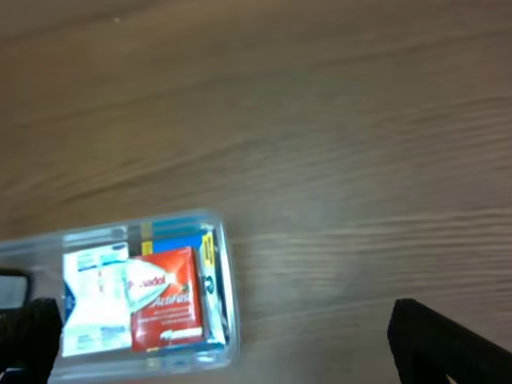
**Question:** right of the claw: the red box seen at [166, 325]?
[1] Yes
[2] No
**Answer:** 2

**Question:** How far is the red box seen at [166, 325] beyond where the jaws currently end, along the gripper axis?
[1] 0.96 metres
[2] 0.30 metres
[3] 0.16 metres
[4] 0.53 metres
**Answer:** 3

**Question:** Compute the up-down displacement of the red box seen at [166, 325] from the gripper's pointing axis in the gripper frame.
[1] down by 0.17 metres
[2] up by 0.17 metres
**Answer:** 1

